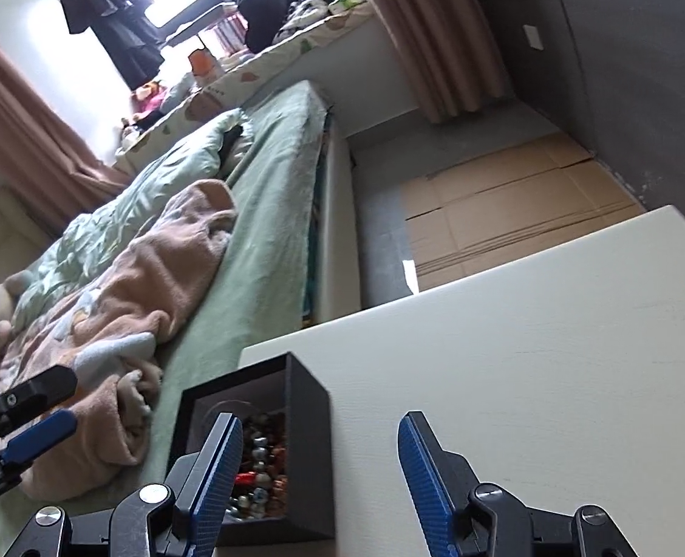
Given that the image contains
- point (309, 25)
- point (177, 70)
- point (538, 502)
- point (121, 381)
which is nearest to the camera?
point (538, 502)

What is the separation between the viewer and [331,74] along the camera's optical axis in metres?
1.485

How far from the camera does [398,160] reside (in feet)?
4.917

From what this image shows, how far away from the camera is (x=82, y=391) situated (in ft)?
1.102

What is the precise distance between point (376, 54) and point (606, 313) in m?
1.574

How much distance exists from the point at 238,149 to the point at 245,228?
416 millimetres

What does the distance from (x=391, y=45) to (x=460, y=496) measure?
5.598 ft

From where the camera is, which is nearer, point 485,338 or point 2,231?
point 485,338

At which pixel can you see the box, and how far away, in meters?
(306, 455), 0.205 meters

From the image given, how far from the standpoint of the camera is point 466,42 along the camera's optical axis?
1.265 metres

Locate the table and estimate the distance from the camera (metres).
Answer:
(555,370), 0.207 metres

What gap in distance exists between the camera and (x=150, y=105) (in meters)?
2.069

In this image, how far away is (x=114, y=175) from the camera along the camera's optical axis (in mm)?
1713

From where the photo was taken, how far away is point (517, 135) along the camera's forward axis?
1.250 meters

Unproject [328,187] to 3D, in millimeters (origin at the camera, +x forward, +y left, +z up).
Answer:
(973, 36, 241)

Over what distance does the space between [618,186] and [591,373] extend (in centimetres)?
97.9

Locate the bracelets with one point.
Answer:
[260,468]

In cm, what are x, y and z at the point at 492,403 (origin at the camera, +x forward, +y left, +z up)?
(21.4, -9.6, -7.6)

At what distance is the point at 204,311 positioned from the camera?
1.513 feet

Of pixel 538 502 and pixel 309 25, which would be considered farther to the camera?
pixel 309 25
